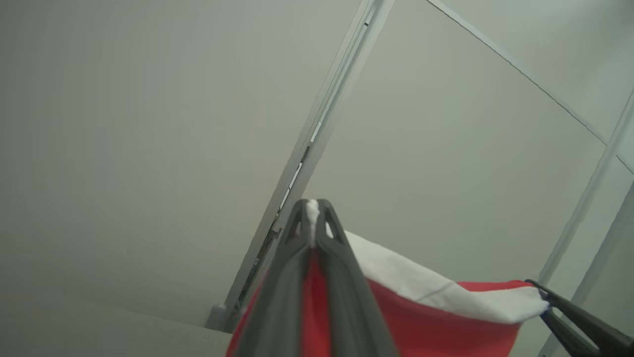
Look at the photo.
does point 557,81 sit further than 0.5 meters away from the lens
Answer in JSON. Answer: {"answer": true}
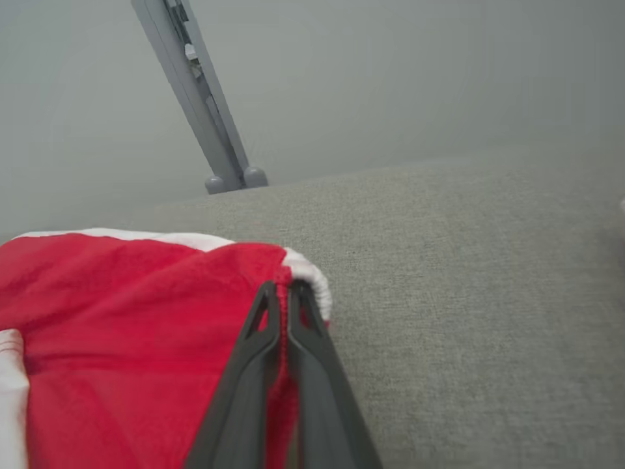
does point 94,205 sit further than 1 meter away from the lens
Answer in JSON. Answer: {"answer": false}
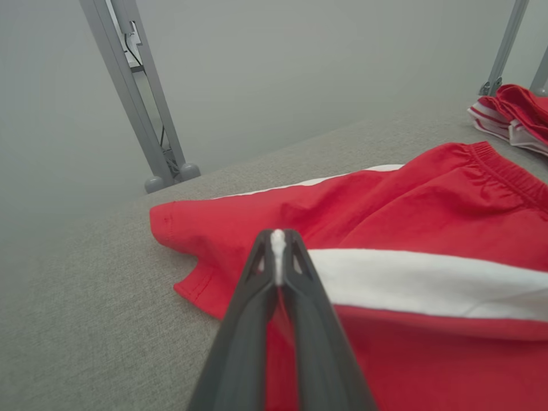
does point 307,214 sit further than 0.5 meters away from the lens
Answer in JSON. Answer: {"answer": false}
